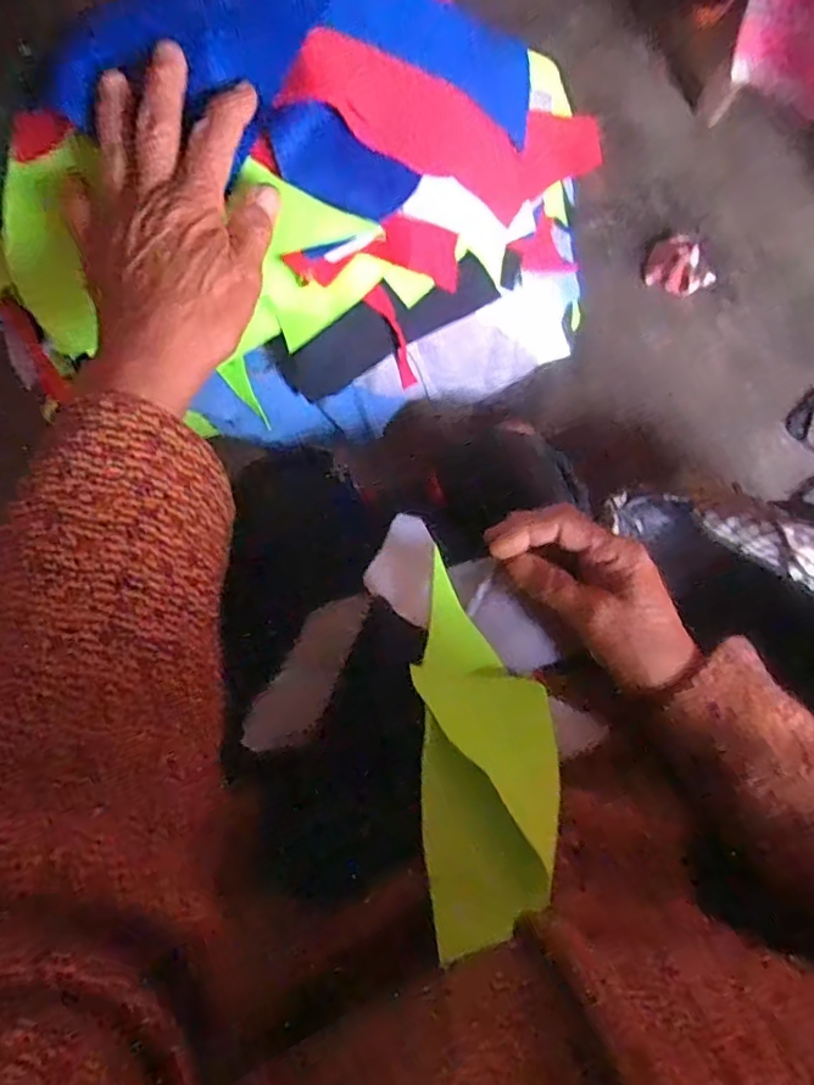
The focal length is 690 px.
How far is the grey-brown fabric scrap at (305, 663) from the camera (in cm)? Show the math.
Edge pixels: (349, 596), (265, 753)
True size ≈ 10.6 cm
Size in the image = sqrt((349 - 265)^2 + (753 - 596)^2) = 178 px
Distance from the camera = focal length * true size / size in the image = 690 * 10.6 / 178 = 41.1 cm
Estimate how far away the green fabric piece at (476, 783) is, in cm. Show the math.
Edge pixels: (434, 549), (458, 961)
True size ≈ 20.3 cm
Size in the image = sqrt((458 - 434)^2 + (961 - 549)^2) = 413 px
Distance from the camera = focal length * true size / size in the image = 690 * 20.3 / 413 = 33.9 cm
